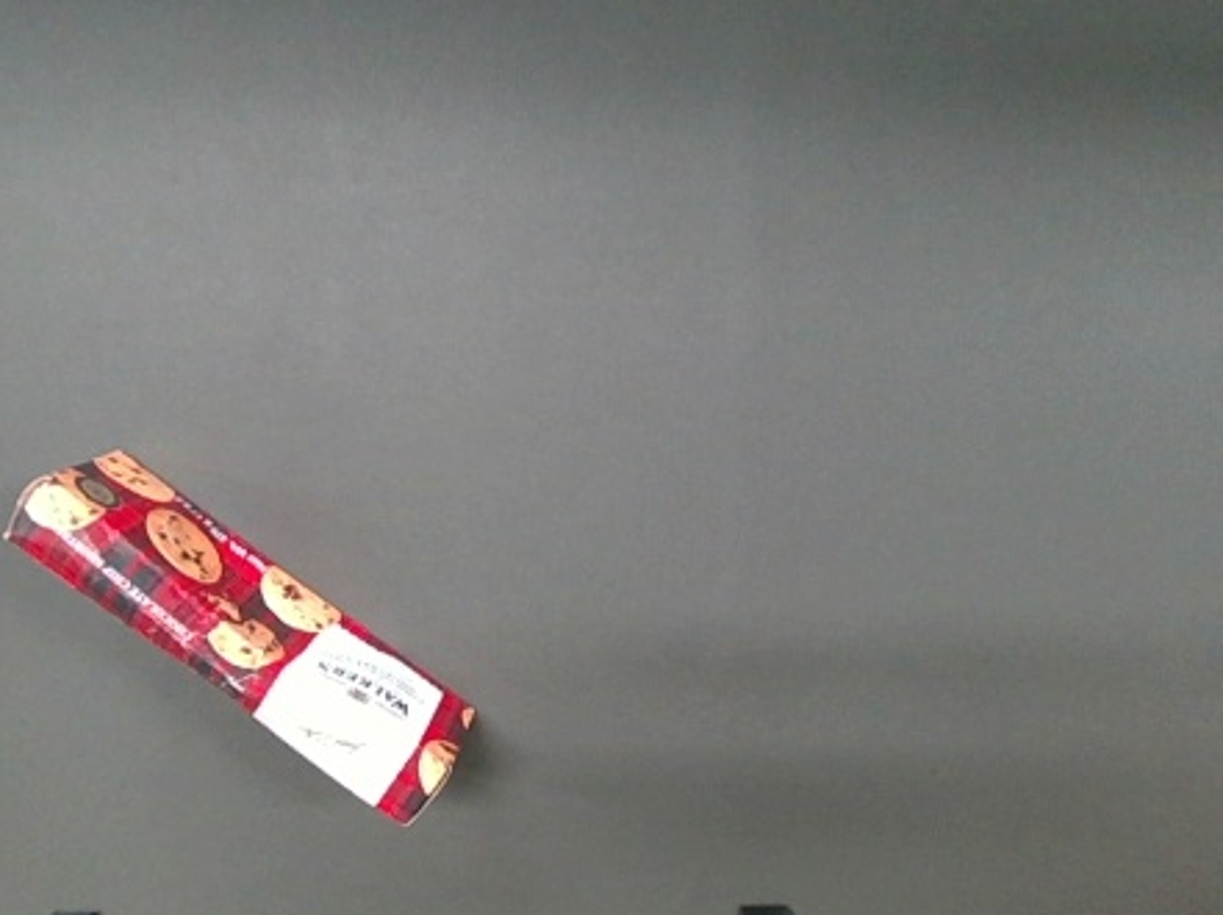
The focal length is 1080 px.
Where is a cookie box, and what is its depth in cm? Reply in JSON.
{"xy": [106, 525], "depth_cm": 48.7}
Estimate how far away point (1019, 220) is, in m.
0.518
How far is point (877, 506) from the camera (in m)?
0.543
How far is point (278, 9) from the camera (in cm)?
50.4
